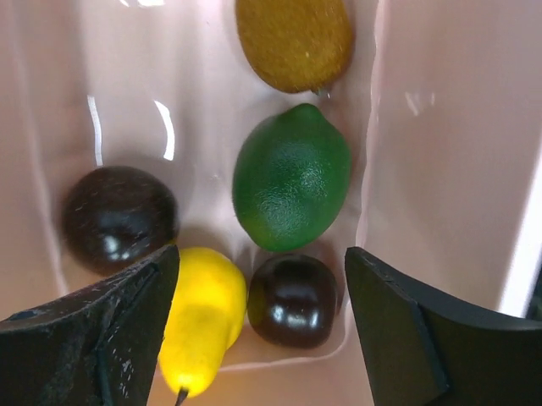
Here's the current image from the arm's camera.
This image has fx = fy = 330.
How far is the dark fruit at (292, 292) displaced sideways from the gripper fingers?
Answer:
Right: 1.8 centimeters
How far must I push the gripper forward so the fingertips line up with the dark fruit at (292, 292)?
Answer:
1.5 centimeters
